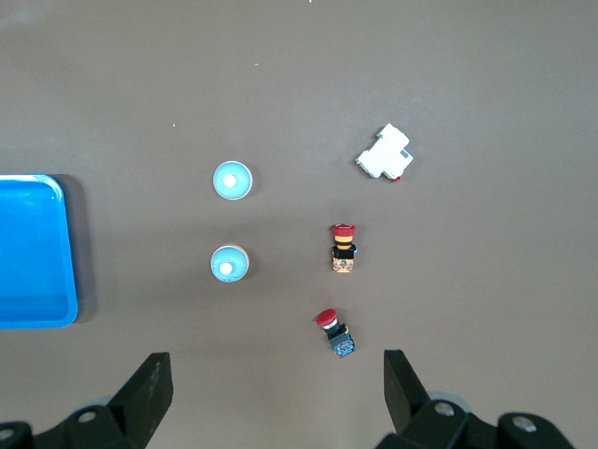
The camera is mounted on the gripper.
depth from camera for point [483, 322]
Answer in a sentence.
Point [483, 322] lies at roughly 64 cm from the camera.
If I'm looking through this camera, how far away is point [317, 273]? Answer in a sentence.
Seen from the camera, point [317, 273] lies at a depth of 63 cm.
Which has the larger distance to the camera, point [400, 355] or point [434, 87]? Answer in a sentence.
From the camera's viewpoint, the farther of point [400, 355] and point [434, 87] is point [434, 87].
